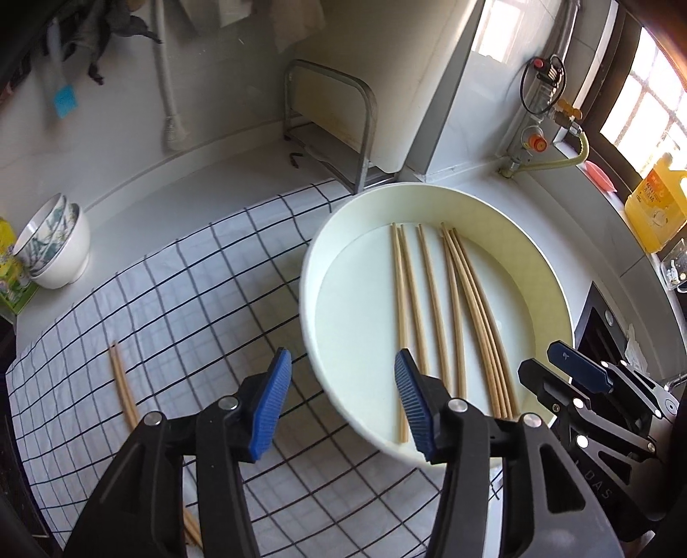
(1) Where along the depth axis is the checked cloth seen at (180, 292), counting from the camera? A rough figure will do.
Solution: 10 in
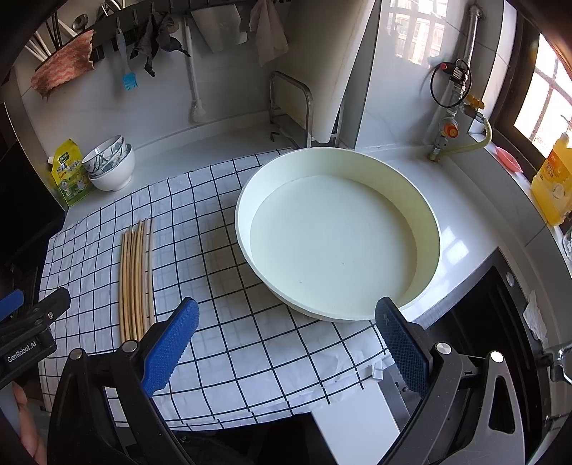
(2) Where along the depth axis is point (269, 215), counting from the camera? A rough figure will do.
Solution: 13 in
